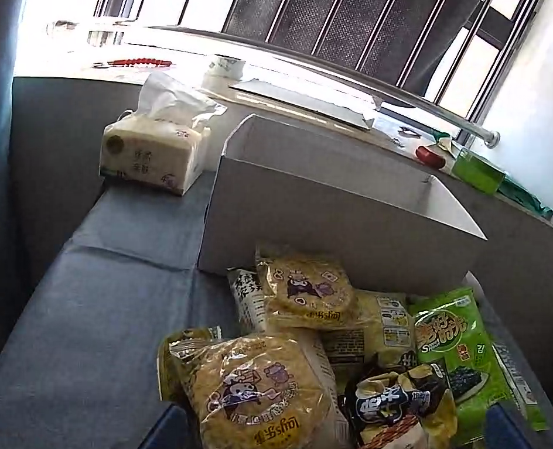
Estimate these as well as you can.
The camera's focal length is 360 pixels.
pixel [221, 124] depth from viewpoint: 55.0 cm
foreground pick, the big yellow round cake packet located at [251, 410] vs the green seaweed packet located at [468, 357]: The big yellow round cake packet
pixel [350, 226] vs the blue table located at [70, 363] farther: Pixel [350, 226]
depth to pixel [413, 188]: 52.1 cm
